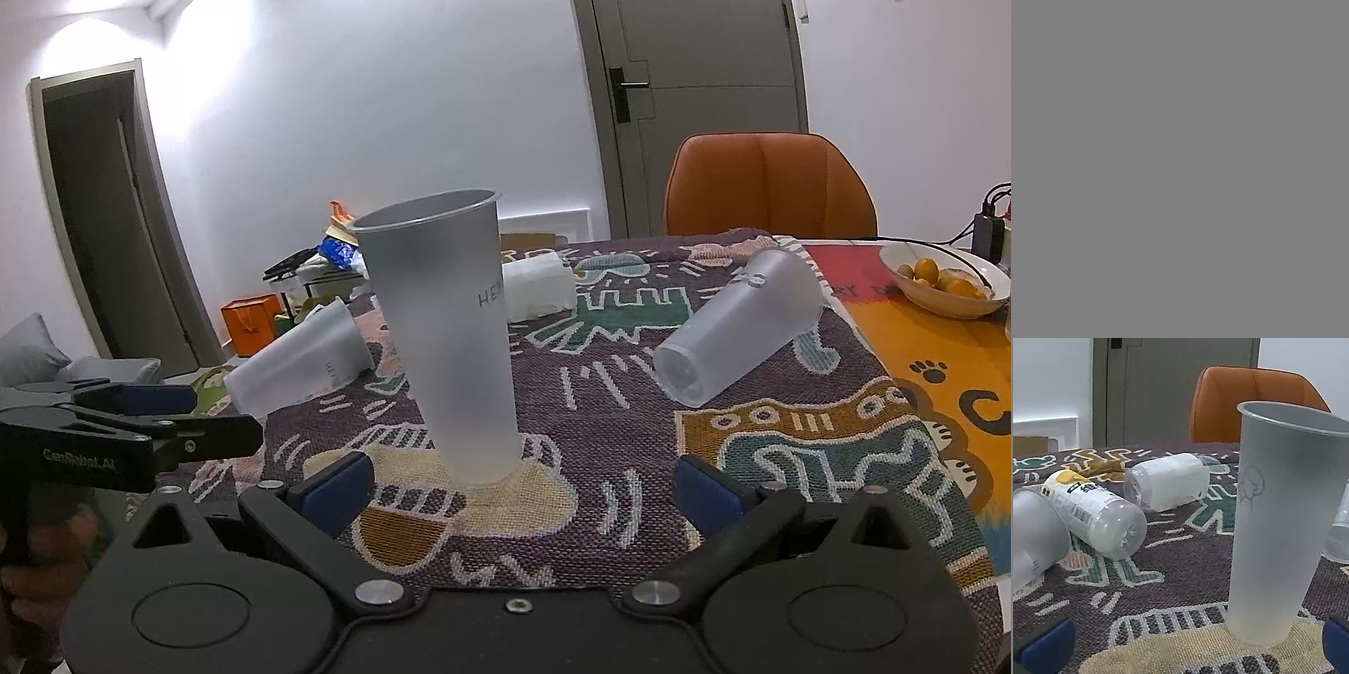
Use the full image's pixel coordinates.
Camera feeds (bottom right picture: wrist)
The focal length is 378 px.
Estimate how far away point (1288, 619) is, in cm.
28.4
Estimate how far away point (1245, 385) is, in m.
1.011
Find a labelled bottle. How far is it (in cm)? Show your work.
Location: (1098, 514)
Endpoints: (1076, 536), (1109, 490)
Apparent size = sqrt((1109 - 1076)**2 + (536 - 490)**2) = 57 px
Actual size ~ 5.8 cm
Distance from the camera = focal length * actual size / apparent size = 378 * 5.8 / 57 = 38.5 cm
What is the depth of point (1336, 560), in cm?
41.2
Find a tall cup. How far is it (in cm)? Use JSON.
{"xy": [1288, 519], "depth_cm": 23.0}
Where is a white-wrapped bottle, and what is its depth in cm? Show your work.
Location: (1169, 481)
Endpoints: (1123, 491), (1210, 475)
Apparent size = sqrt((1210 - 1123)**2 + (491 - 475)**2) = 88 px
Actual size ~ 11.5 cm
Distance from the camera = focal length * actual size / apparent size = 378 * 11.5 / 88 = 49.4 cm
